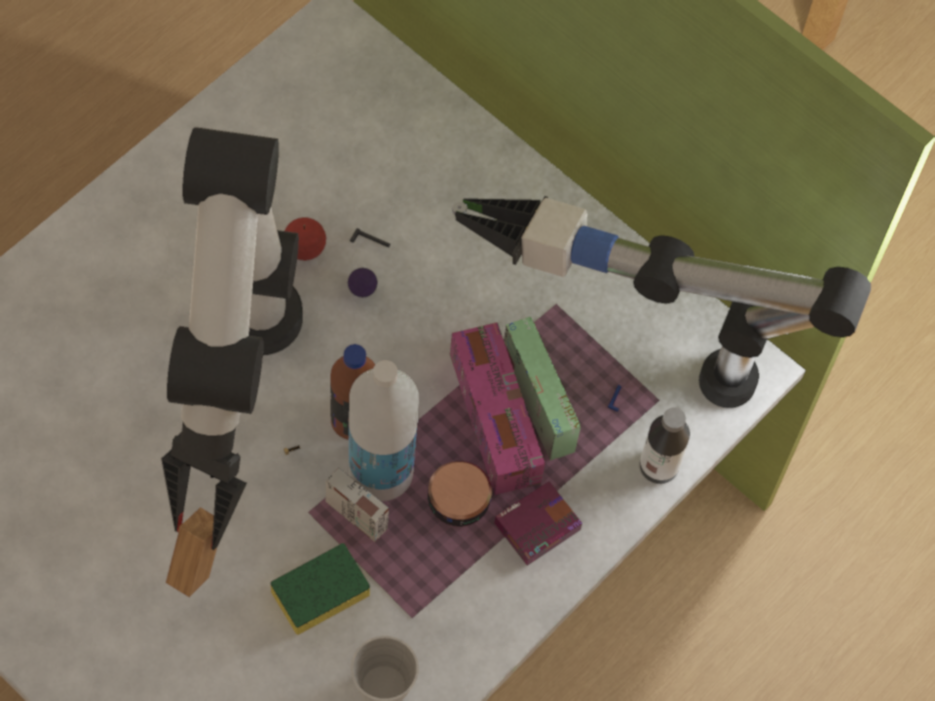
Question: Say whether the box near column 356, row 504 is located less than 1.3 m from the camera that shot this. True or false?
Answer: False

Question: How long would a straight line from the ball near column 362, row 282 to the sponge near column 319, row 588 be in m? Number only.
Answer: 0.46

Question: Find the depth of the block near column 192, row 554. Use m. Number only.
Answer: 2.77

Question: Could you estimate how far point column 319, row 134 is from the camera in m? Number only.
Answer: 3.33

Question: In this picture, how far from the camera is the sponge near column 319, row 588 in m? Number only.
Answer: 2.98

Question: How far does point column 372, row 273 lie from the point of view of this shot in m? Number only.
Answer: 3.19

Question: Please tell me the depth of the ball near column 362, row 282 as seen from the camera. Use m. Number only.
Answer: 3.18

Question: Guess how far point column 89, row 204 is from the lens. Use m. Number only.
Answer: 3.26

